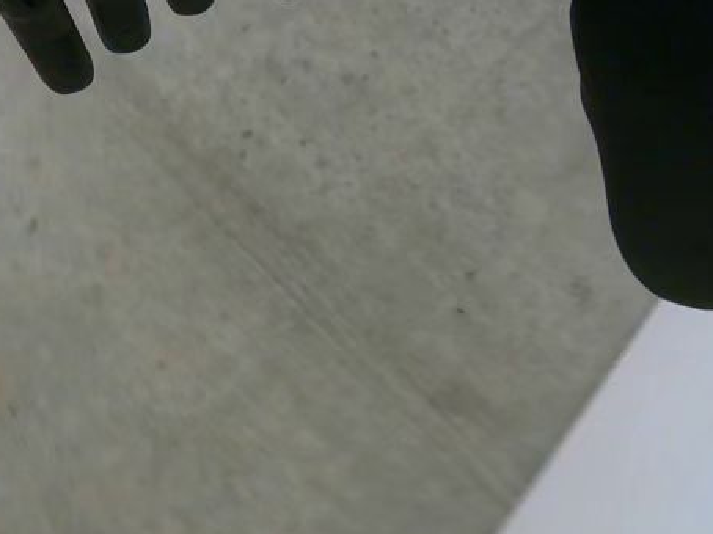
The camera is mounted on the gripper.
How far off is the spot at (x=434, y=230) from whoever took this picture in cm? Tell me briefly.
The spot at (x=434, y=230) sits about 63.4cm away.
If you stretched a string from the spot at (x=263, y=462) straight to the spot at (x=319, y=313), how long would it be in cm? Tell me briefly.
It's about 14.0cm.
Please report the distance between the lens and the spot at (x=319, y=313). I need it in cm. Tell me briefly.
It's roughly 58.0cm from the lens.
which one is more distant the spot at (x=468, y=206) or the spot at (x=263, y=462)
Tell me briefly.
The spot at (x=468, y=206), it's more distant.
What is the Euclidean distance between the spot at (x=434, y=230) and the spot at (x=38, y=258) in cm? Tell me briefly.
Looks like 37.7cm.
Estimate the distance between the camera and the spot at (x=38, y=258). I need it in cm. Tell me briefly.
It's about 52.4cm away.
Looking at this photo, what's the depth of the spot at (x=63, y=241) in cm? Tell me briefly.
The camera is 53.3cm from the spot at (x=63, y=241).
Please report the distance between the lens and the spot at (x=16, y=90). I need it in cm. Tell me briefly.
55.3cm, roughly.
